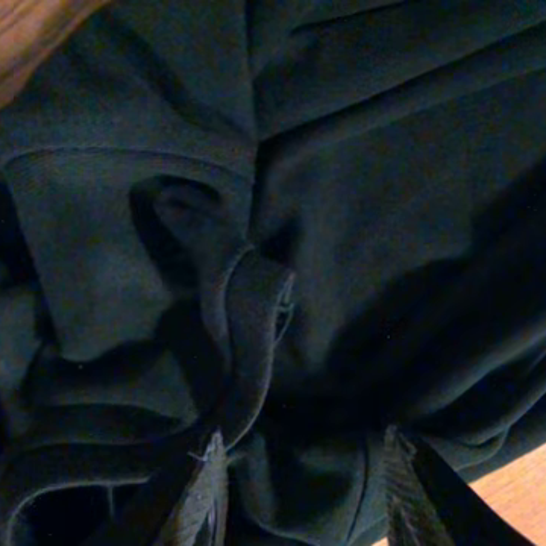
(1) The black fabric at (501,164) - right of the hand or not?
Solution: yep
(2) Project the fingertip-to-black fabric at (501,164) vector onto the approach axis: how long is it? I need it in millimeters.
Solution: 110
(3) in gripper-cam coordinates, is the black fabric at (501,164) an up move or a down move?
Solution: up
